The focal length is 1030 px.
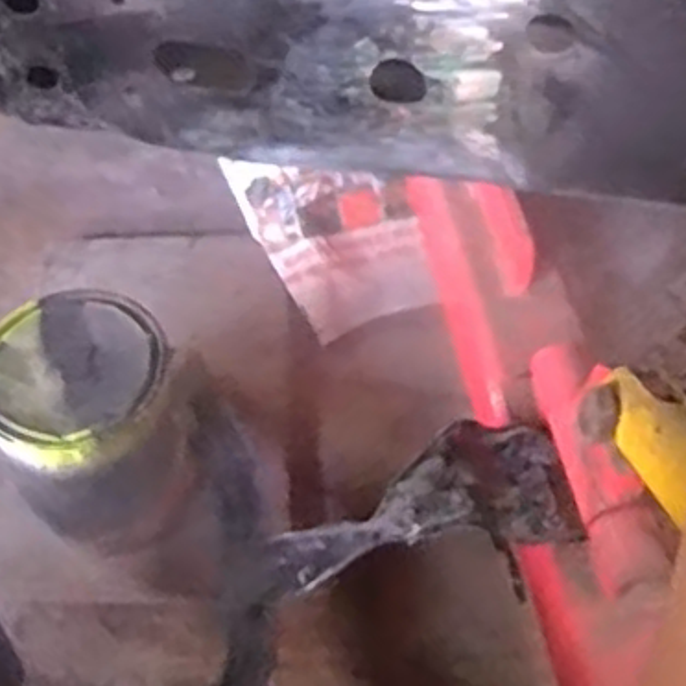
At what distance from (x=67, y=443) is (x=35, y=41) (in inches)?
16.99

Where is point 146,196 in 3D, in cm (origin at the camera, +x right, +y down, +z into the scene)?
(-25.0, -18.7, 129.7)

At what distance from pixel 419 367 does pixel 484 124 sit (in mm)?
696

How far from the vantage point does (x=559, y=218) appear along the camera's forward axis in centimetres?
118.1

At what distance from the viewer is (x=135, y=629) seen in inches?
37.20

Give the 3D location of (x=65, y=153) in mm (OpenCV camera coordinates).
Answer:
(-363, -248, 1328)

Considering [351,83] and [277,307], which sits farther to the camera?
[277,307]

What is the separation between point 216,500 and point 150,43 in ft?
1.990

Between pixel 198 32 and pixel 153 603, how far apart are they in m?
0.670

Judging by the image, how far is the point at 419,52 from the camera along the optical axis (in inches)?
15.90

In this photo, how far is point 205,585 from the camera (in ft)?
3.166

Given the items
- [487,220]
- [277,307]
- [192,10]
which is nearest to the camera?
[192,10]

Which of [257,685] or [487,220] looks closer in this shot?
[257,685]

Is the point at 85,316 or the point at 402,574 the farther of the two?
the point at 402,574

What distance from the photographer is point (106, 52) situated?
0.433 m

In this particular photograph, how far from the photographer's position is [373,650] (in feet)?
3.101

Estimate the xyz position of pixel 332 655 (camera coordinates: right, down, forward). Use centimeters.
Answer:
(-0.9, 27.5, 91.5)

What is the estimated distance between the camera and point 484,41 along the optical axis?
1.294ft

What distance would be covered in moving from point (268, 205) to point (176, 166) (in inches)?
9.48

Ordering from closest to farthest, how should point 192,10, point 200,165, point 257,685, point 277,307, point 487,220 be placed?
point 192,10 < point 257,685 < point 487,220 < point 277,307 < point 200,165

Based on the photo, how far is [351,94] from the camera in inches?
16.66

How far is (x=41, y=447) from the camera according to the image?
80.8 cm

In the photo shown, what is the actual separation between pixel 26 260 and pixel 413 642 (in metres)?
0.627
